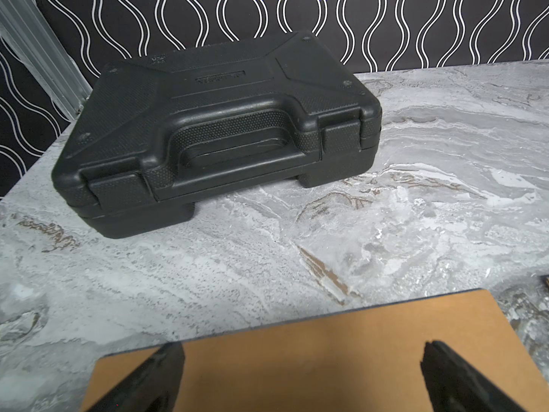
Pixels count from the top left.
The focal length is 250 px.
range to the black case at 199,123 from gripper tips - 0.166 meters
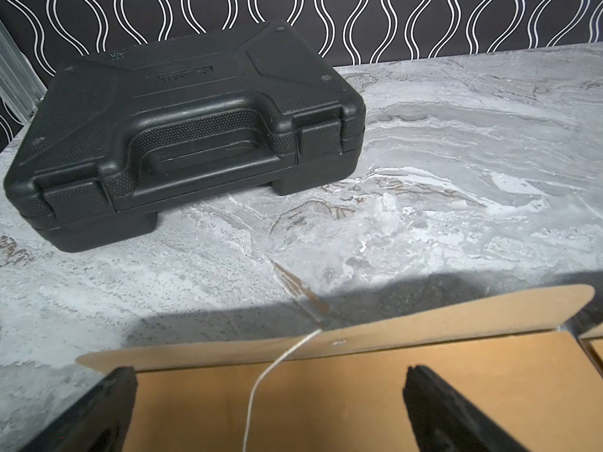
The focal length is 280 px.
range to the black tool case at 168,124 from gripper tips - 0.167 meters
